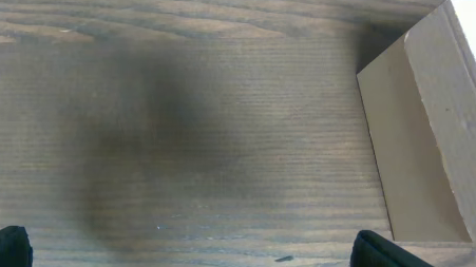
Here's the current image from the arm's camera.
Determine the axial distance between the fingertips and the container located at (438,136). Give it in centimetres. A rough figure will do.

11 centimetres in the pointing direction.

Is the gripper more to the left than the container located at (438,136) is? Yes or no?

Yes.

